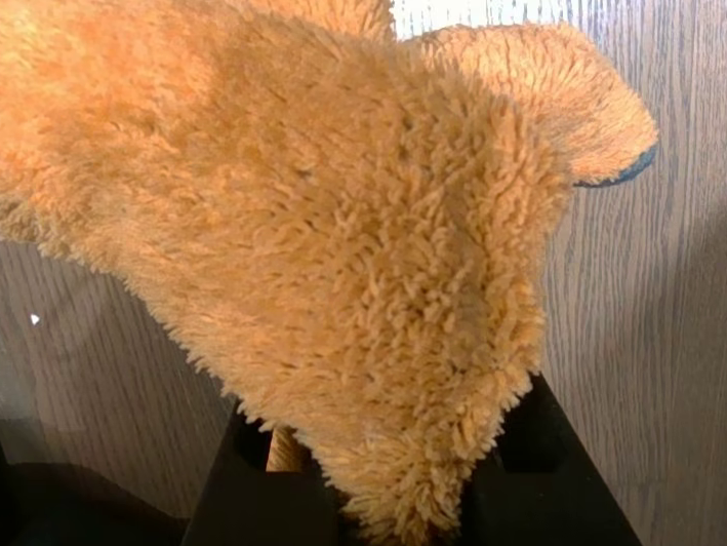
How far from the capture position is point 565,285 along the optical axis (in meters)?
0.469

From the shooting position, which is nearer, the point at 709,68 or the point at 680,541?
the point at 709,68

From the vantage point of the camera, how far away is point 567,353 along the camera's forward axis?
0.491 metres

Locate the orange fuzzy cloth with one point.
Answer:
(282,194)

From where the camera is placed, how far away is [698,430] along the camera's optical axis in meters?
0.528

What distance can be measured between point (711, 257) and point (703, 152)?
76mm

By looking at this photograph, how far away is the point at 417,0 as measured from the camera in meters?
0.391

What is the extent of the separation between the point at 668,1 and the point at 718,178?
12.1 cm

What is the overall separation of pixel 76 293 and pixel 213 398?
125 mm

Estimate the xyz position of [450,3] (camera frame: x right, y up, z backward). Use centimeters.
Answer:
(5.0, 15.7, -39.3)

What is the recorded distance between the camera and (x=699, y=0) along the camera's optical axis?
0.402m

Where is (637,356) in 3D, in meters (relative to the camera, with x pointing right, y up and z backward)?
(0.200, -0.062, -0.496)

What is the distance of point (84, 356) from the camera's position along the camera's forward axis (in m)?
0.467

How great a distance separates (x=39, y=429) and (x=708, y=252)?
50.5 centimetres

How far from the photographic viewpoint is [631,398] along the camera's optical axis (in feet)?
1.675

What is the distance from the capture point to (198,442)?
1.644ft
